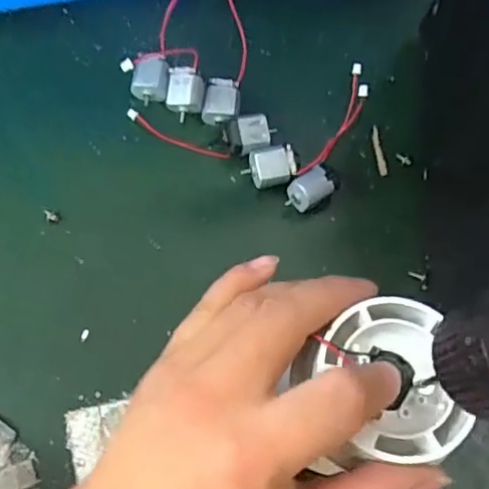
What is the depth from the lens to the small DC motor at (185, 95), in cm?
31.9
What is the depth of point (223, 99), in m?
0.314
